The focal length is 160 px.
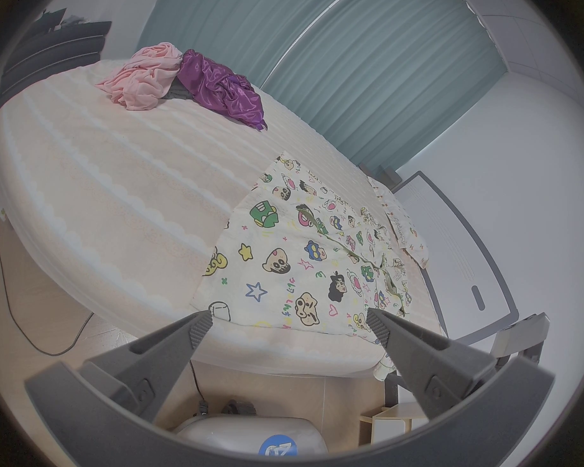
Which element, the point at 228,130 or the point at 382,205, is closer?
the point at 228,130

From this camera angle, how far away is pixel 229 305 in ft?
0.523

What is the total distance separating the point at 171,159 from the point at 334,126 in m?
1.656

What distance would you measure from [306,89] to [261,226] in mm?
1605

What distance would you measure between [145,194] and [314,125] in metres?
1.674

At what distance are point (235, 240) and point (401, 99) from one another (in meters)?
1.960

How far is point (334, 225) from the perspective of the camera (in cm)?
41.0

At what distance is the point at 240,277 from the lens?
184 millimetres

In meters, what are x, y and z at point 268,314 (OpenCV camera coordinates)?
(-0.027, 0.095, 0.181)

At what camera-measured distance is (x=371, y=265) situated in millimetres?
421

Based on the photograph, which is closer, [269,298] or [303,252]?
[269,298]

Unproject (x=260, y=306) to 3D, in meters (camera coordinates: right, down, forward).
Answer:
(-0.037, 0.085, 0.180)

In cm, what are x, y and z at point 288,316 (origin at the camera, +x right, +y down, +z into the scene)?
(-0.4, 10.5, 19.6)

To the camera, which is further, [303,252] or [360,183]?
[360,183]

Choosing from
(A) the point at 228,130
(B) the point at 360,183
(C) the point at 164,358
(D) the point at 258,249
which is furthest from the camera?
(B) the point at 360,183

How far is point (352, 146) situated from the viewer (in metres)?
1.564

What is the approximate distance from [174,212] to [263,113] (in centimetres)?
47.2

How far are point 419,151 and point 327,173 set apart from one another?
1.697 metres

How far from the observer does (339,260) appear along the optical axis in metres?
0.335

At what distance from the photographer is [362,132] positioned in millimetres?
1438

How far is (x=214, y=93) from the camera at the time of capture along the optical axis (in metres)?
0.331

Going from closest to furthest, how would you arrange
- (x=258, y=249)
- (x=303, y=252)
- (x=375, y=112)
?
(x=258, y=249) < (x=303, y=252) < (x=375, y=112)

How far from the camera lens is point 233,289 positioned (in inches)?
6.77
